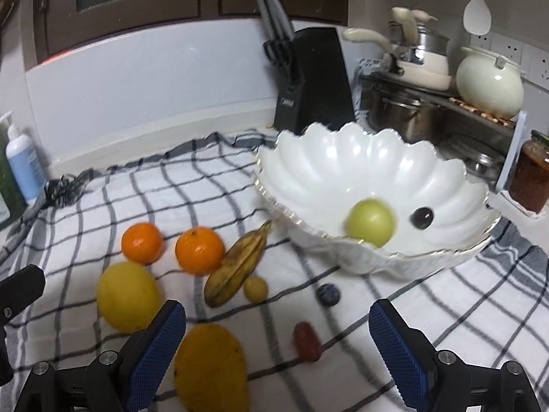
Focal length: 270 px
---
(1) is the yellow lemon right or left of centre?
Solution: Left
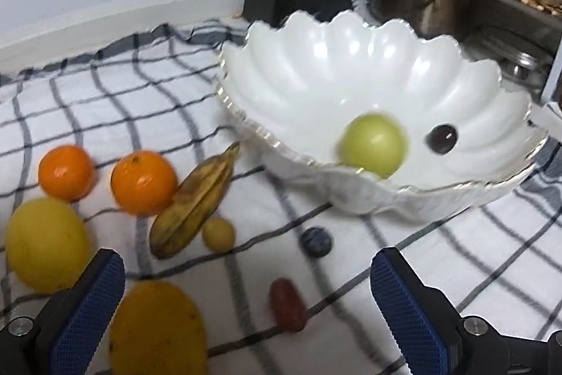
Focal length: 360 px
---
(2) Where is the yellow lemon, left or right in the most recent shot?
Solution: Left
